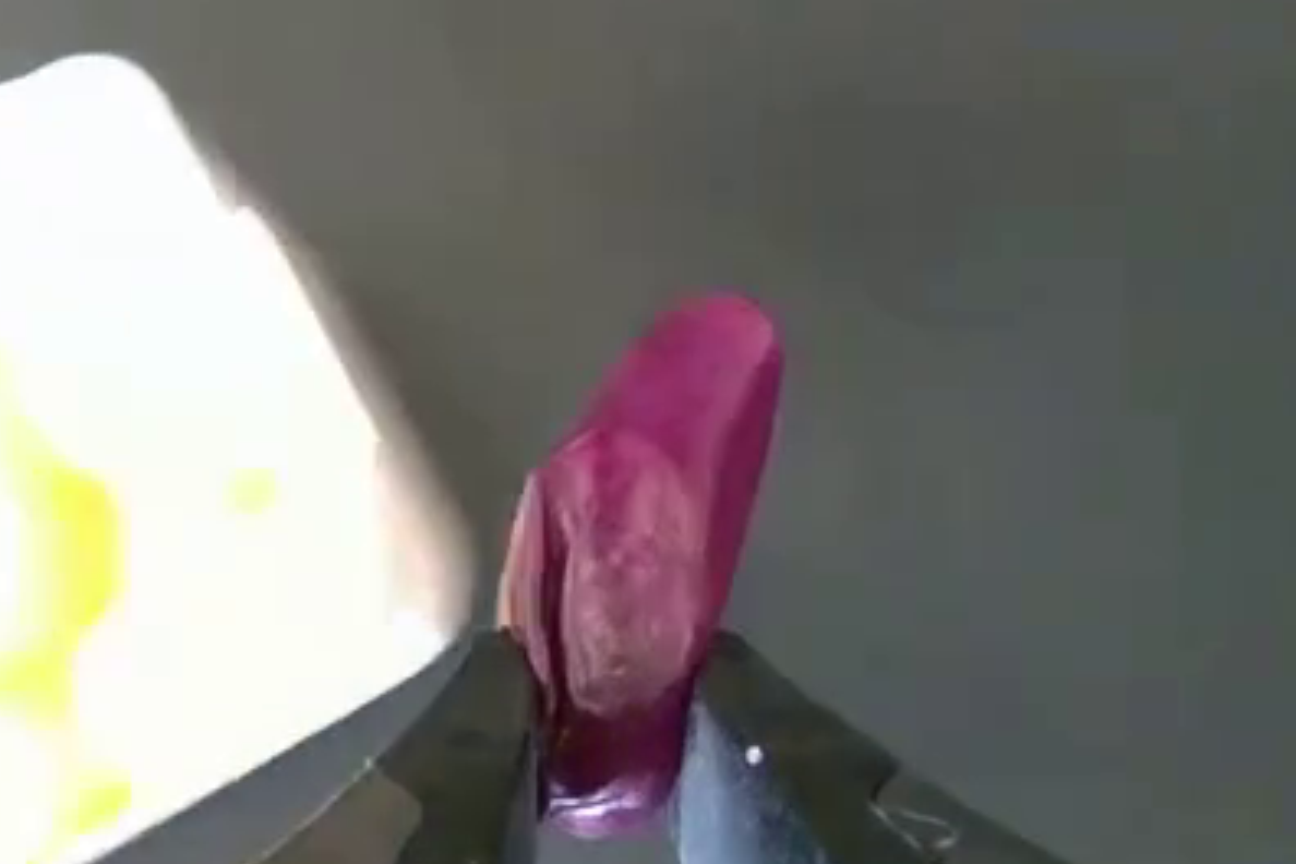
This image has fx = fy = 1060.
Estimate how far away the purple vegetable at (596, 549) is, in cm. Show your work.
Real size ≈ 2.0 cm
Edge pixels: (516, 526), (727, 586)
Size in pixels = √((727 − 516)² + (586 − 526)²) = 219 px
Depth = focal length × real size / size in pixels = 1060 × 2.0 / 219 = 9.7 cm
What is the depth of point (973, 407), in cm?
22.3
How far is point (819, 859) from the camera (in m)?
0.063
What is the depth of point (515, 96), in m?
0.258
